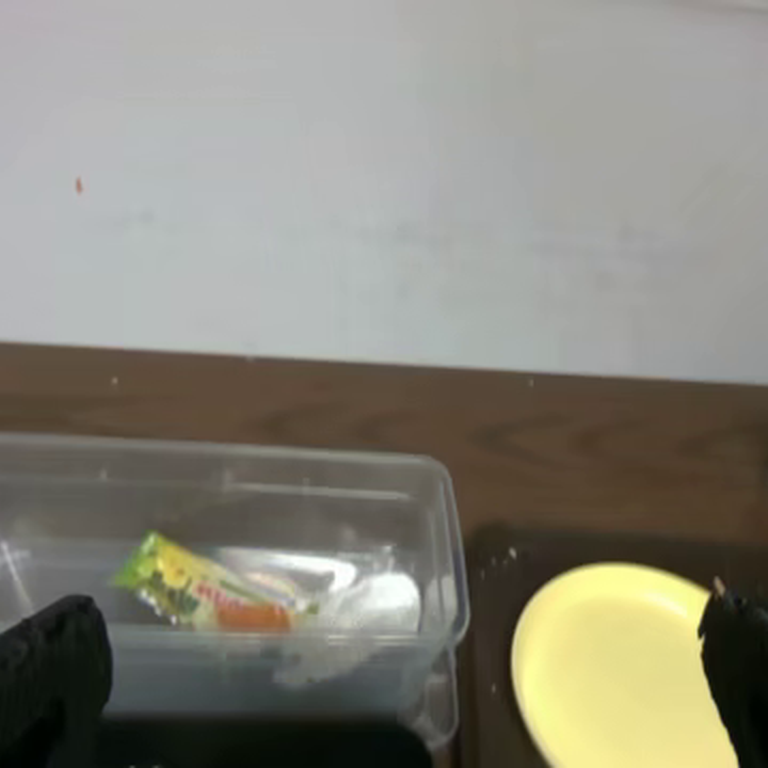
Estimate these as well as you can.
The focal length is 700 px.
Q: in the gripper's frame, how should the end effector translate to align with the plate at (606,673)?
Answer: 13.5 centimetres to the right, then 29.7 centimetres down
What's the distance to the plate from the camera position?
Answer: 45.3 centimetres
